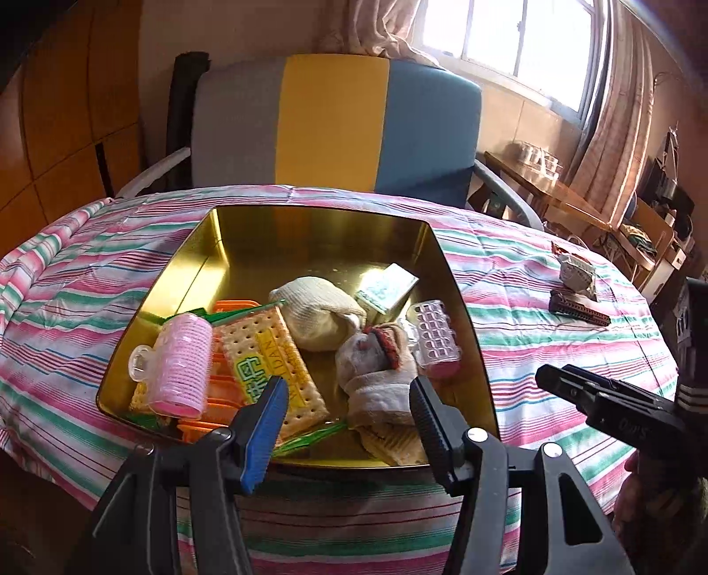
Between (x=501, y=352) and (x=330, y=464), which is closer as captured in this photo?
(x=330, y=464)

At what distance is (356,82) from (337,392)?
0.985 meters

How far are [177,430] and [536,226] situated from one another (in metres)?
0.813

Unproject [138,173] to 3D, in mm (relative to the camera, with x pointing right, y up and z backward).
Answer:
(-1112, 721, -989)

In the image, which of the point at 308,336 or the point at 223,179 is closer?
the point at 308,336

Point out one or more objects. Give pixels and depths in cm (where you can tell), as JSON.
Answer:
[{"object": "curtained window", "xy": [509, 40]}, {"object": "small green box", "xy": [386, 287], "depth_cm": 24.0}, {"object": "gold container", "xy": [309, 239], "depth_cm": 33.2}, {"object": "pink hair roller", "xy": [184, 365], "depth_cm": 14.0}, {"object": "cracker packet", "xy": [265, 358], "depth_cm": 16.9}, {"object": "chair", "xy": [336, 128], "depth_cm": 79.8}]

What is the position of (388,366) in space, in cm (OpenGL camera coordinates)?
(2.6, -3.6, -16.7)

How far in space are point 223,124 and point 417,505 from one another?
45.80 inches

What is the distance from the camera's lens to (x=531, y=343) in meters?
0.263

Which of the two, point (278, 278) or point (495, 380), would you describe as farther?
point (278, 278)

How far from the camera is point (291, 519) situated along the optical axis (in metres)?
0.134

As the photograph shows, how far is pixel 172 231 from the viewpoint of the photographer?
0.348 meters

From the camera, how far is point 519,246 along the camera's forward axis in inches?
16.47

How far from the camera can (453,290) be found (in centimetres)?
23.4

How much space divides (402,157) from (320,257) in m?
0.756

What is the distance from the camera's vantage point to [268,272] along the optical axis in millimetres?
296

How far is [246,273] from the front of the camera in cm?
29.2

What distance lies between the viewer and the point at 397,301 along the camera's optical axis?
0.232 m
